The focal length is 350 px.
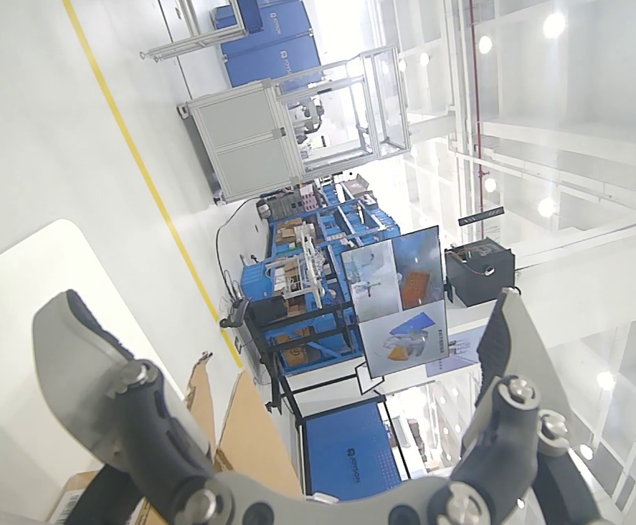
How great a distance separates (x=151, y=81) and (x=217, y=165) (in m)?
0.831

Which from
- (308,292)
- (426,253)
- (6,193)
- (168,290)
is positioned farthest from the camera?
(308,292)

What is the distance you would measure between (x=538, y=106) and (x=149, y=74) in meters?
5.252

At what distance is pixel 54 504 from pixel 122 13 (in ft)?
9.792

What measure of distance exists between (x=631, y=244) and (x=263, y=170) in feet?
13.657

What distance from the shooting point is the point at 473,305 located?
3.732m

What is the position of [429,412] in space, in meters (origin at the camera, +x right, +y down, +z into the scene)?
(1.907, 2.548, 5.635)

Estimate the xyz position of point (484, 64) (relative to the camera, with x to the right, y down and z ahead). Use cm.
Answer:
(294.3, -351.7, 596.5)

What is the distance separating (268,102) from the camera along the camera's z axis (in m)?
3.035

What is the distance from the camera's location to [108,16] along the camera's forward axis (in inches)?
82.60

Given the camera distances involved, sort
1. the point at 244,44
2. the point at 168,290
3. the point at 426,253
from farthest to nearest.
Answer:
the point at 244,44 → the point at 426,253 → the point at 168,290

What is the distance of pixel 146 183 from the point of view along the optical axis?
6.715ft

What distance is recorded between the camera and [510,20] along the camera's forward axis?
5020 millimetres

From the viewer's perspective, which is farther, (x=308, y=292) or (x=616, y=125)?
(x=616, y=125)

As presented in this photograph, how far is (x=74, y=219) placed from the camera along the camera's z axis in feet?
4.414

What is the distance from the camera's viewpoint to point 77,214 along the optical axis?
4.494ft

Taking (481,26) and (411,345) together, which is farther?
(481,26)

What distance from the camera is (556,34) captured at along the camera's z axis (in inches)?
171.97

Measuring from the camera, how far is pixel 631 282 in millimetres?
3763

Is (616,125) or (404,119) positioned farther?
(616,125)

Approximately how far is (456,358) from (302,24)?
5.591 metres

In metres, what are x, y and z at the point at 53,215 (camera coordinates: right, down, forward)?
(-0.954, -0.170, 1.242)

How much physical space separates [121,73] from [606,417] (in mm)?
6640
